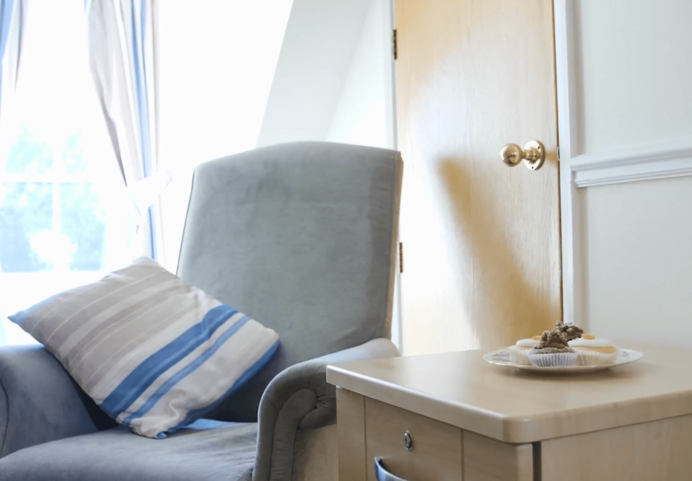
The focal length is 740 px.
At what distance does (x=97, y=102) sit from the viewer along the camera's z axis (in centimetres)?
275

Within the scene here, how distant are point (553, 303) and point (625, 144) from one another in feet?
1.22

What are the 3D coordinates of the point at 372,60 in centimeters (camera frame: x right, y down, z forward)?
(8, -57, 231)

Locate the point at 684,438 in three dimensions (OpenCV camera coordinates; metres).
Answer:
(0.37, 0.22, 0.82)

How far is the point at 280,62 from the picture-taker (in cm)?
236

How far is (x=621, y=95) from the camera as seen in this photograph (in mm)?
1390

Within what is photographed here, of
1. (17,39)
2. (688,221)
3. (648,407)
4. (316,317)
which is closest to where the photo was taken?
(648,407)

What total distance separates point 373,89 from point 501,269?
2.73ft

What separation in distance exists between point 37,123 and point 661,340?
2.44 meters

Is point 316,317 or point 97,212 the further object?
point 97,212

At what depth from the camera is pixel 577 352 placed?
3.08 ft

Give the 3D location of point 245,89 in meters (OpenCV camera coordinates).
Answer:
(-0.42, -0.63, 3.10)

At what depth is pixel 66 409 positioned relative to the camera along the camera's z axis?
5.05 feet

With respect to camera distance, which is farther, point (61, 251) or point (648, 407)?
point (61, 251)

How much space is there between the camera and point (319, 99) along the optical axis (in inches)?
99.8

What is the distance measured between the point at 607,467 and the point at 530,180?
95cm

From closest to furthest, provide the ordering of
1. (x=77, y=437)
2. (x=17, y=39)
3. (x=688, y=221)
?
1. (x=688, y=221)
2. (x=77, y=437)
3. (x=17, y=39)

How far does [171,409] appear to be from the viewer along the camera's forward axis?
60.3 inches

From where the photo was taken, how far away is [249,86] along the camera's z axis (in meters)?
3.10

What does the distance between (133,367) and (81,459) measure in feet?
0.88

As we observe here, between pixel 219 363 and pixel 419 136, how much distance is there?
866 mm

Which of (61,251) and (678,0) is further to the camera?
(61,251)

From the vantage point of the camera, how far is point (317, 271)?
180 centimetres
